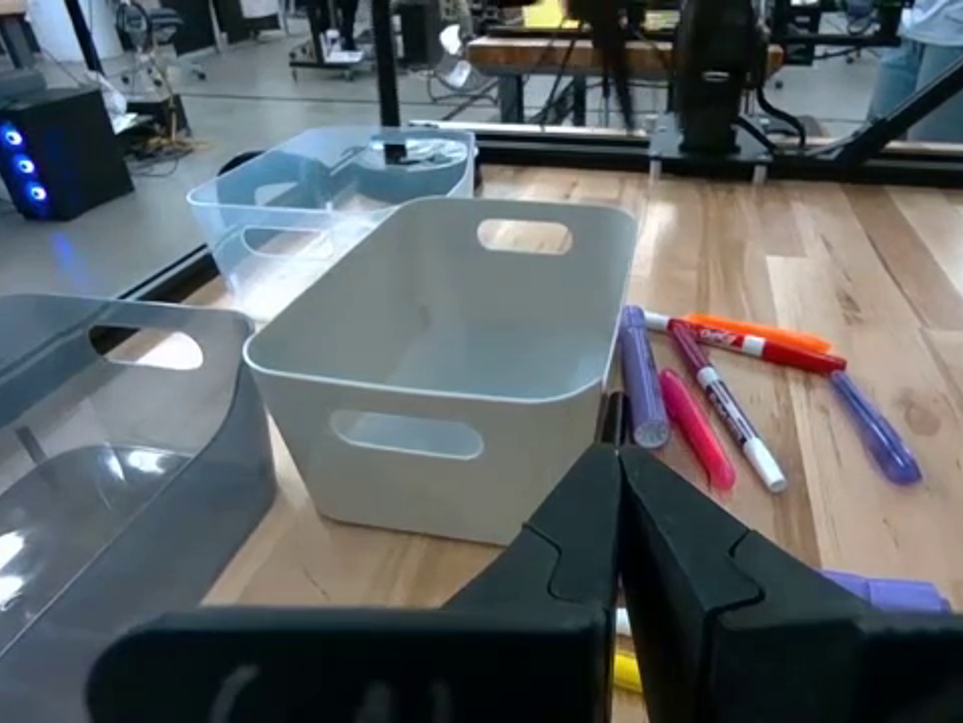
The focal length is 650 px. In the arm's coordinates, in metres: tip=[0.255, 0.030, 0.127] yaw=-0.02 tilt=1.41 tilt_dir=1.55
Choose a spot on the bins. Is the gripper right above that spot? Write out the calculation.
Bins: at (502, 472)
Going straight down, the gripper lands: below the picture
Offset right in the picture ≈ -0.035 m
Offset up in the picture ≈ 0.113 m
Picture right, in the arm's axes = (cos(yaw), sin(yaw)) = (cos(-0.02), sin(-0.02)) = (1.000, -0.020)
Picture up, in the arm's axes = (-sin(yaw), cos(yaw)) = (0.020, 1.000)
Move = offset right * picture right + offset up * picture up = -0.035 * (1.000, -0.020) + 0.113 * (0.020, 1.000) = (-0.033, 0.114) m
Target = tip + move = (0.255, 0.030) + (-0.033, 0.114) = (0.222, 0.144) m
Distance to move = sqrt((-0.033)^2 + 0.114^2) = 0.119 m
Lined up (within 0.02 m)? 0.119 >= 0.02, so no
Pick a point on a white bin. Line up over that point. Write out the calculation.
White bin: at (442, 362)
Going straight down, the gripper lands: below the picture
Offset right in the picture ≈ -0.090 m
Offset up in the picture ≈ 0.273 m
Picture right, in the arm's axes = (cos(yaw), sin(yaw)) = (cos(-0.02), sin(-0.02)) = (1.000, -0.020)
Picture up, in the arm's axes = (-sin(yaw), cos(yaw)) = (0.020, 1.000)
Move = offset right * picture right + offset up * picture up = -0.090 * (1.000, -0.020) + 0.273 * (0.020, 1.000) = (-0.085, 0.275) m
Target = tip + move = (0.255, 0.030) + (-0.085, 0.275) = (0.170, 0.305) m
Distance to move = sqrt((-0.085)^2 + 0.275^2) = 0.288 m
Lined up before moving (within 0.02 m)? 0.288 >= 0.02, so no
